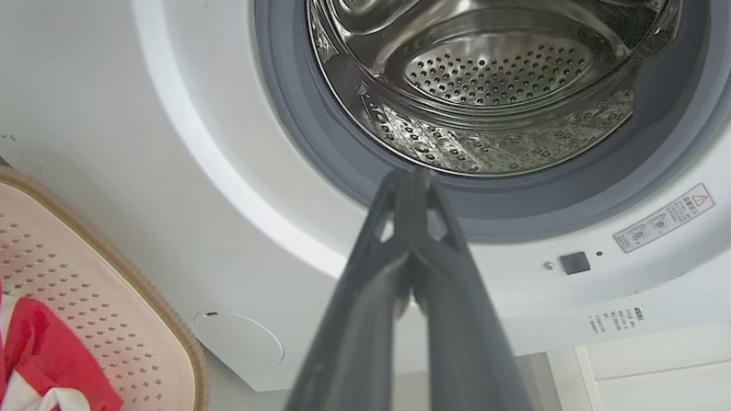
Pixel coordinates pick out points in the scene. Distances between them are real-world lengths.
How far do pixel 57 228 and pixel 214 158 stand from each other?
13.2 centimetres

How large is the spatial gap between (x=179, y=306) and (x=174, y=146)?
0.239 m

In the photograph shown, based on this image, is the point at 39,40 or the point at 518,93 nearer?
the point at 39,40

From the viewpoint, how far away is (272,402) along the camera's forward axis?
70.4 cm

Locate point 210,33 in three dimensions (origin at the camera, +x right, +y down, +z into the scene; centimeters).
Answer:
(-11.8, -13.1, 34.6)

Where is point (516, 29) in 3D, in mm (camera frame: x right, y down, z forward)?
(229, -269, 652)

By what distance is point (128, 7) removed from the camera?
32.7 centimetres

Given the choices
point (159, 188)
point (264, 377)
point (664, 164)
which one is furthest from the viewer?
point (264, 377)

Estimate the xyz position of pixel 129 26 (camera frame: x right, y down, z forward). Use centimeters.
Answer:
(-17.3, -13.1, 33.7)

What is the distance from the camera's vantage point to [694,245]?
351 millimetres

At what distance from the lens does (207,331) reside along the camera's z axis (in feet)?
1.920

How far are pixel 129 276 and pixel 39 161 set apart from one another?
0.506ft

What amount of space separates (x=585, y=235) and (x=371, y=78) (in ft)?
1.571

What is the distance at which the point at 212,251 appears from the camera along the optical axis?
0.480m

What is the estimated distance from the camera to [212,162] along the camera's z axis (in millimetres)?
412

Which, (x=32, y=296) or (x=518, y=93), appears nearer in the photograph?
(x=32, y=296)

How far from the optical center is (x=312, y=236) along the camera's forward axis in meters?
0.454

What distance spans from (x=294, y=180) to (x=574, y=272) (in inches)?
10.67

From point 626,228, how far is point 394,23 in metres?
0.490

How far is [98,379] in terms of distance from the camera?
47.4 cm

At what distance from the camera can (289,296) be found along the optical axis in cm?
49.7

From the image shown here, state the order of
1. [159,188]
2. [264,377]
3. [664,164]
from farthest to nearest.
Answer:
[264,377], [159,188], [664,164]

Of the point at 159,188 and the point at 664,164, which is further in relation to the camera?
the point at 159,188
